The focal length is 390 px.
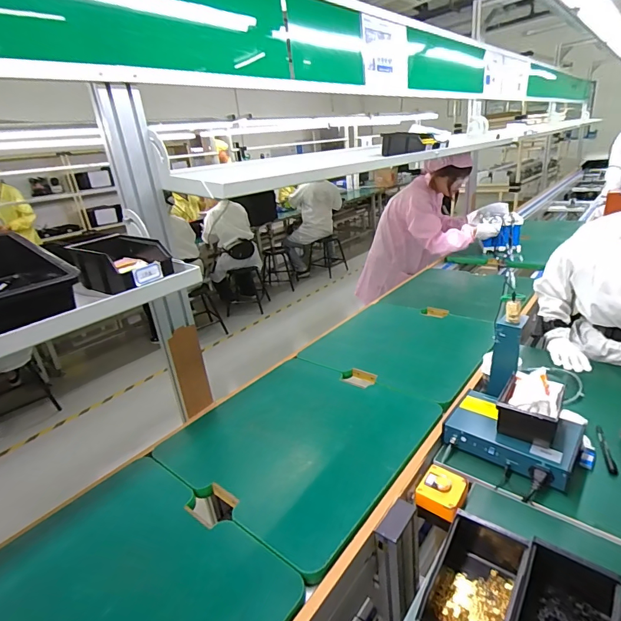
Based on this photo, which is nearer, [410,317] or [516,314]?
[516,314]

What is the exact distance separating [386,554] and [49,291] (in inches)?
25.52

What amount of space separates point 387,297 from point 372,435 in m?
0.825

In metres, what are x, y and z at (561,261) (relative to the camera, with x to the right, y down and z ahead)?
(0.712, -0.138, 1.112)

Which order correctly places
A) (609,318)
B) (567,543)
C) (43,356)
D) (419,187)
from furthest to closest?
(43,356) → (419,187) → (609,318) → (567,543)

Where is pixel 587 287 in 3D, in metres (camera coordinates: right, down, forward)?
(0.723, -0.061, 1.021)

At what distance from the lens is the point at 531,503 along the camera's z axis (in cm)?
69.8

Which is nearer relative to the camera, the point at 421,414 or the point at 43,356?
the point at 421,414

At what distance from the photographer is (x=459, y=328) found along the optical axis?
1.260 meters

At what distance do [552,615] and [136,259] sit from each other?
838 millimetres

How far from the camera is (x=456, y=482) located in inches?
28.12

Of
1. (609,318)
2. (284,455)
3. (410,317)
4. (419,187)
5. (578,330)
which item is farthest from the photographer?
(419,187)

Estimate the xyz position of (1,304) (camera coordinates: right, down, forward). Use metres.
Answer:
(-0.374, -0.007, 0.474)

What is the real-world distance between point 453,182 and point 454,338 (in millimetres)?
952

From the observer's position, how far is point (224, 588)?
1.928 ft

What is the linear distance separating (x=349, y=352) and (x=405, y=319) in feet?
0.912

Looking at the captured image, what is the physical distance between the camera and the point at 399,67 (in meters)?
1.388

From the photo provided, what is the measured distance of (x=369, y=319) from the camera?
1.395m

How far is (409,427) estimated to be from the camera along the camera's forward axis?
0.845 meters

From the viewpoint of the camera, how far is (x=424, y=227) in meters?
1.917

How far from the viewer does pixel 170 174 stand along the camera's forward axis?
0.783m

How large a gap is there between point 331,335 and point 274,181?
596 millimetres

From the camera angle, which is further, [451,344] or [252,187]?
[451,344]
